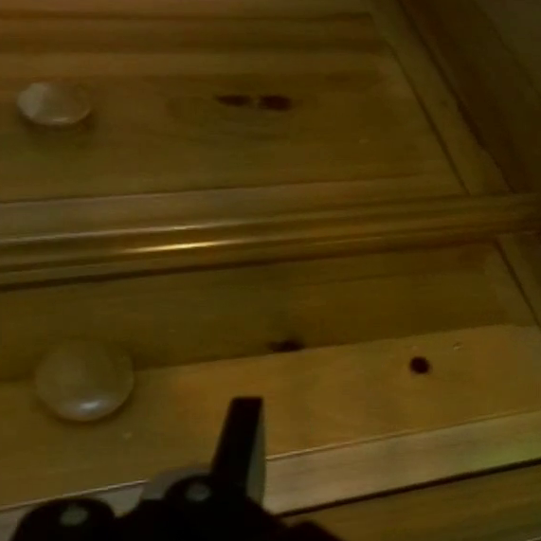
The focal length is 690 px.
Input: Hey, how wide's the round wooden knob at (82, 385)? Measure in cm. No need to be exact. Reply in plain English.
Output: The round wooden knob at (82, 385) has a width of 4 centimeters.
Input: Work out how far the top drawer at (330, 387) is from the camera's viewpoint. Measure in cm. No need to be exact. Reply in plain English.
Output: The estimated depth of the top drawer at (330, 387) from the camera is 36 centimeters.
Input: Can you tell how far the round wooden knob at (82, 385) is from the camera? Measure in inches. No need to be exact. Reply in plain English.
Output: Measured from the camera, the round wooden knob at (82, 385) is 13 inches away.
